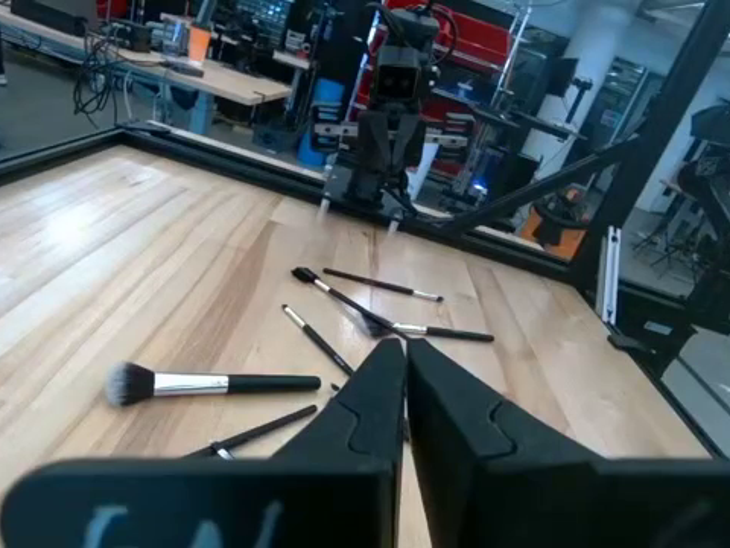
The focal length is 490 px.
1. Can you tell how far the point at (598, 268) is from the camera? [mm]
I'd say 749 millimetres.
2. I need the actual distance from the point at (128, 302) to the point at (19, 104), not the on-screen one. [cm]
About 348.9 centimetres, straight-line.
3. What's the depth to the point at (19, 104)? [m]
Looks like 3.045 metres.
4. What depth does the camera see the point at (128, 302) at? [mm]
About 383 millimetres.
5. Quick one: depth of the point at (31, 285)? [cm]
Estimated at 36.4 centimetres.
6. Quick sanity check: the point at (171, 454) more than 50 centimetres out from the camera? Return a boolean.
false
